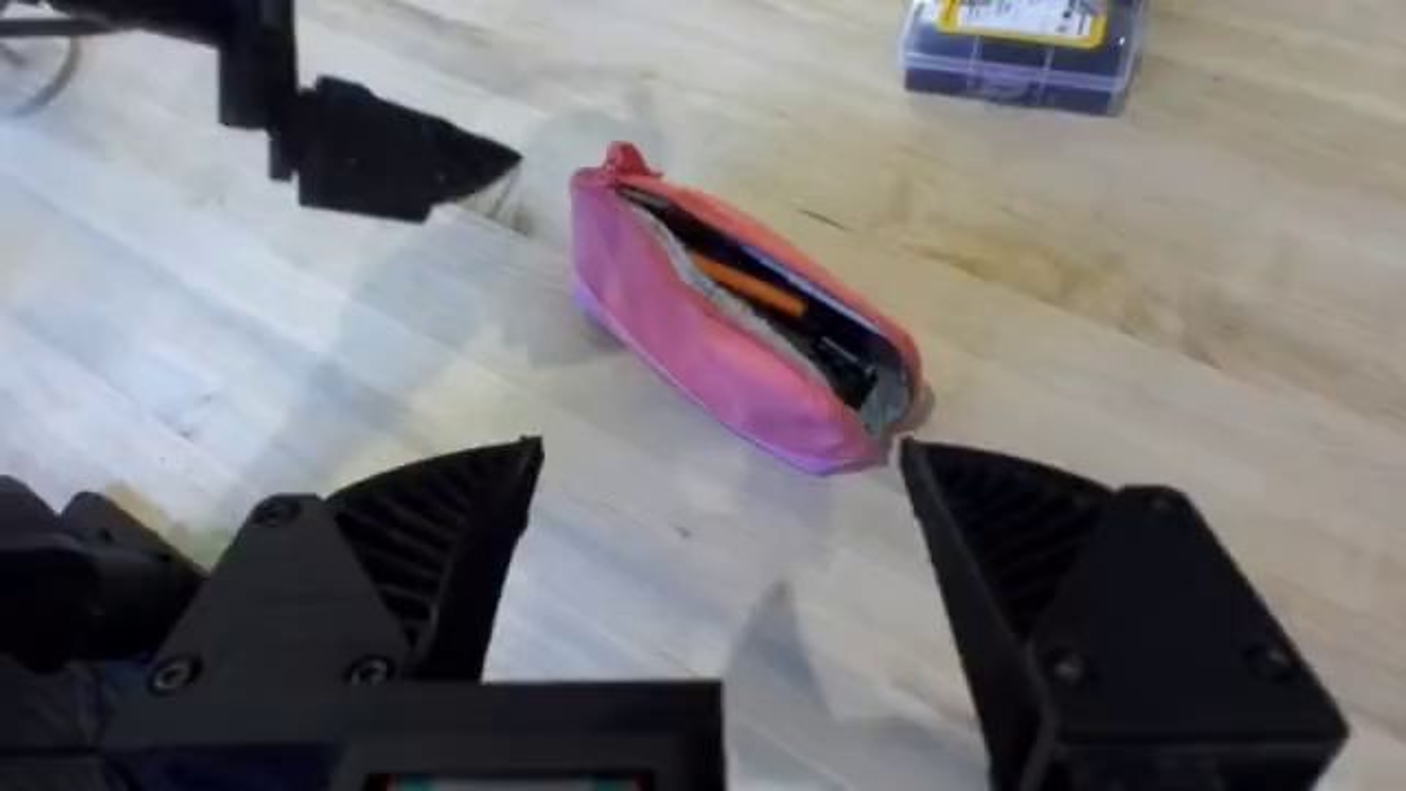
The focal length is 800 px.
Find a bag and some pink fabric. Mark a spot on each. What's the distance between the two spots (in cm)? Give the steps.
Bag: pixel (763, 339), depth ≈ 40.3 cm
Pink fabric: pixel (743, 383), depth ≈ 42.1 cm
Offset in the image plane ≈ 2.4 cm
Depth offset = 42.1 − 40.3 = 1.8 cm
Total distance = √(offset in the image plane² + depth offset²) = √(2.4² + 1.8²) = 3.0 cm
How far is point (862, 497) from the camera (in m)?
0.444
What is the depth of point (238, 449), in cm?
53.6
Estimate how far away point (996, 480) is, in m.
0.154
